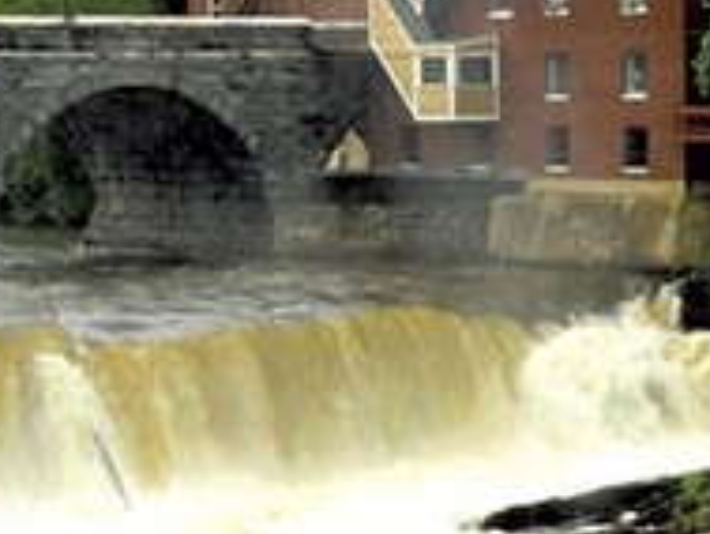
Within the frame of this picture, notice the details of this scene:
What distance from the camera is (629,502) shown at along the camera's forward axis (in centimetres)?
5292

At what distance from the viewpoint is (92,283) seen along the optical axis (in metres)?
71.6

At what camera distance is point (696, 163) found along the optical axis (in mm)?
77654

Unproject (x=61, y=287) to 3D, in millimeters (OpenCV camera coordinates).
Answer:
(-6781, 474, 70508)

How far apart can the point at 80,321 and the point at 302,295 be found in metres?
8.34

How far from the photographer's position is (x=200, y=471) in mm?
54765

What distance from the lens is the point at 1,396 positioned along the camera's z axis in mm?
53126

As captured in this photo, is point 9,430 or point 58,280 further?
point 58,280

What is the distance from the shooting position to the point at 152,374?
5564cm

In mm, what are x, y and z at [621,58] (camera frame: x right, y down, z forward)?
(7018, -5487, 79357)

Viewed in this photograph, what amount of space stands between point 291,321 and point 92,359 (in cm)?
591

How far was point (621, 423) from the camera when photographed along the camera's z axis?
61.8m

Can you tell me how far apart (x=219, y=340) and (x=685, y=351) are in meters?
11.5

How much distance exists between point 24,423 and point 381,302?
13.7 m

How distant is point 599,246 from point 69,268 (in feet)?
44.8

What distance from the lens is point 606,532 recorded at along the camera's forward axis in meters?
46.3

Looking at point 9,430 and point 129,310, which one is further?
point 129,310

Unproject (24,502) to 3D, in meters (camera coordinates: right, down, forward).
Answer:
(-5.57, 3.96, 51.48)

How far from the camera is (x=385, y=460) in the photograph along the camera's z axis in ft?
190

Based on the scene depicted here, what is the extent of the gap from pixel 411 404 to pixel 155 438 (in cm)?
715
